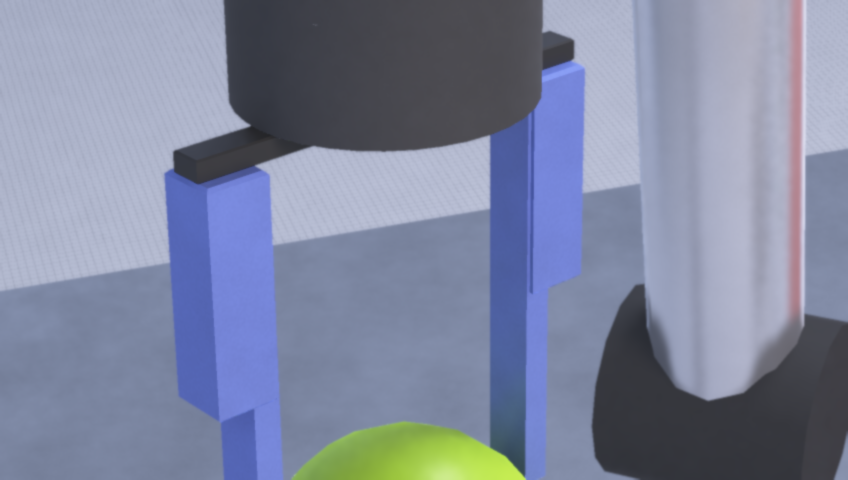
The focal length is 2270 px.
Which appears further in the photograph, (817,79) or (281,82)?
(817,79)

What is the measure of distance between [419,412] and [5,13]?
7.358 ft

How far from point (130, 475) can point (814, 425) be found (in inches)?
18.05

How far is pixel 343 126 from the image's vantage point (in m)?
0.513

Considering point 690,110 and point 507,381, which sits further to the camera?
point 690,110

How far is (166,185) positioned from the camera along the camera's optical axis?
0.523m

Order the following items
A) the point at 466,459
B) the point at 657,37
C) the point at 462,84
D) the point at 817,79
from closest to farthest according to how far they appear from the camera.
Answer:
the point at 462,84
the point at 466,459
the point at 657,37
the point at 817,79

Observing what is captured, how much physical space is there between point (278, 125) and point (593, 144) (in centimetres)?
241.0

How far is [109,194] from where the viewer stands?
2.841 metres

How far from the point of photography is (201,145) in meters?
0.519

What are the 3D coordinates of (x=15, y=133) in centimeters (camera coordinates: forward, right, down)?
(300.1, -54.0, -14.1)

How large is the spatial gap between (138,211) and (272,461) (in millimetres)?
2270

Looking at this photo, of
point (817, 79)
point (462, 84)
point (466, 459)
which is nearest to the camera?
point (462, 84)

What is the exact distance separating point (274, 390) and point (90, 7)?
9.452 feet

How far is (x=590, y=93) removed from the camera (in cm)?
304.8

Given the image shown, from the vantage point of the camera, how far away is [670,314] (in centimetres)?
84.7

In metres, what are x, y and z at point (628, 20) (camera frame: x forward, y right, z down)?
(3.254, 0.293, -0.314)

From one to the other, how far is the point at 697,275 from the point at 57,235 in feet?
6.562

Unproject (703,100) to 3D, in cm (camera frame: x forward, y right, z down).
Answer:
(78.0, 9.6, -4.8)

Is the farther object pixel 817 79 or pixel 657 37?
pixel 817 79

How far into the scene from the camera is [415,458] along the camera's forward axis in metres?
0.580

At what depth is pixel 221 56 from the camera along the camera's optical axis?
125.73 inches

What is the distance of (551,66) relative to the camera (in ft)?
1.895
